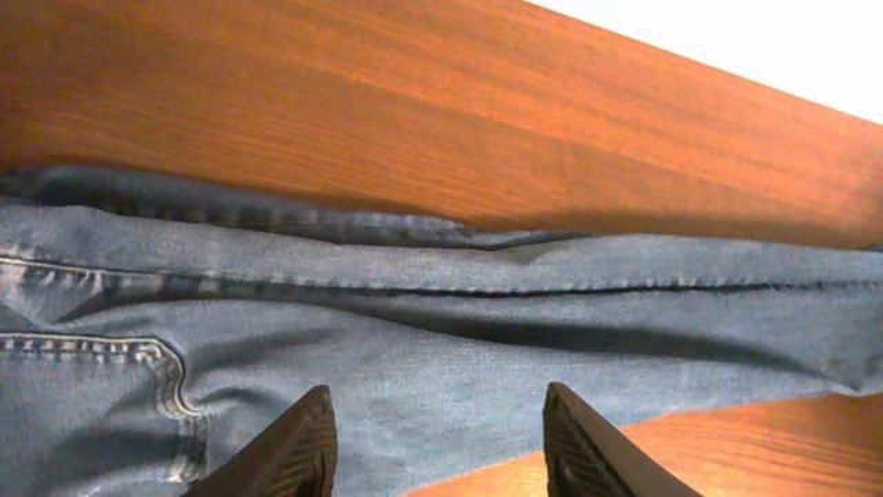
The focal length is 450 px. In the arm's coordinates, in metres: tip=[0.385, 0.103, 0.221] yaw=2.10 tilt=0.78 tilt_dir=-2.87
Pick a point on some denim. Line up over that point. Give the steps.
Denim: pixel (455, 318)
Where the gripper would land: (362, 393)
Offset right in the image ≈ 0.065 m
Offset up in the image ≈ 0.051 m
Image right, in the arm's axes = (cos(yaw), sin(yaw)) = (cos(2.10), sin(2.10)) = (-0.505, 0.863)
Image up, in the arm's axes = (-sin(yaw), cos(yaw)) = (-0.863, -0.505)
Move = offset right · image right + offset up · image up = 0.065 · (-0.505, 0.863) + 0.051 · (-0.863, -0.505) = (-0.077, 0.030) m
Goal = tip + move = (0.385, 0.103) + (-0.077, 0.030) = (0.308, 0.133) m
Length of the move = √((-0.077)² + 0.030²) = 0.083 m
Lined up already (within 0.02 m)? 0.083 ≥ 0.02, so no
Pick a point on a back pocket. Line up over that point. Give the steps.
Back pocket: pixel (97, 402)
Where the gripper would land: (362, 393)
Offset right in the image ≈ -0.148 m
Offset up in the image ≈ -0.006 m
Image right, in the arm's axes = (cos(yaw), sin(yaw)) = (cos(2.10), sin(2.10)) = (-0.505, 0.863)
Image up, in the arm's axes = (-sin(yaw), cos(yaw)) = (-0.863, -0.505)
Move = offset right · image right + offset up · image up = -0.148 · (-0.505, 0.863) + (-0.006) · (-0.863, -0.505) = (0.080, -0.125) m
Goal = tip + move = (0.385, 0.103) + (0.080, -0.125) = (0.465, -0.022) m
Length of the move = √(0.080² + (-0.125)²) = 0.148 m
Lined up already (within 0.02 m)? 0.148 ≥ 0.02, so no
